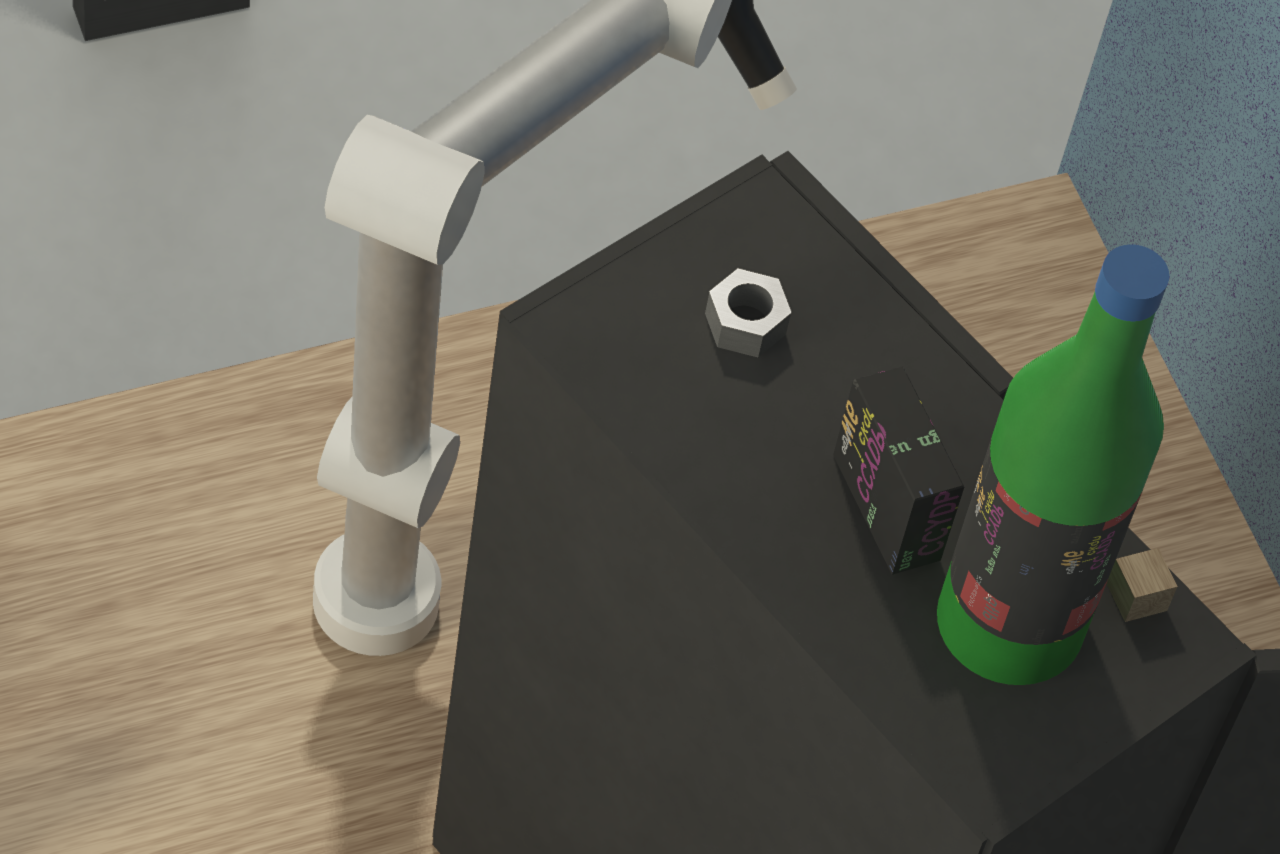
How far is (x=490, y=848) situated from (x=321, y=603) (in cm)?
23.6

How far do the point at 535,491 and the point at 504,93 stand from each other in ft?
0.881

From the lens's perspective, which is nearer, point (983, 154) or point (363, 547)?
point (363, 547)

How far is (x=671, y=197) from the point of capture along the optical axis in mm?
3864

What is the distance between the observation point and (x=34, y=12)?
3911 millimetres

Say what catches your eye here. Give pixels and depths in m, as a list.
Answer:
- nut (753, 296): 2.032 m

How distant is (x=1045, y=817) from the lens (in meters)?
1.902

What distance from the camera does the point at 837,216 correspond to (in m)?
2.080

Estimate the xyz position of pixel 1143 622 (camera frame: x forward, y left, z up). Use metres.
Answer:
(1.955, -0.257, -0.100)

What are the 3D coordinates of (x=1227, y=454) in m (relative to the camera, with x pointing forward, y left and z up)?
(2.722, -0.417, -0.020)

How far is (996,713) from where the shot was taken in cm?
191.6

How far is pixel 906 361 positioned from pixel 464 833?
1.873 ft

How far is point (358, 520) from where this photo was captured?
2.483m

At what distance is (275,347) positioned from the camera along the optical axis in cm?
371.1

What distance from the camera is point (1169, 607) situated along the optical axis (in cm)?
196.2

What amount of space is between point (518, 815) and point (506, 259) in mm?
1500

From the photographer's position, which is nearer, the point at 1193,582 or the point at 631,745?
the point at 631,745
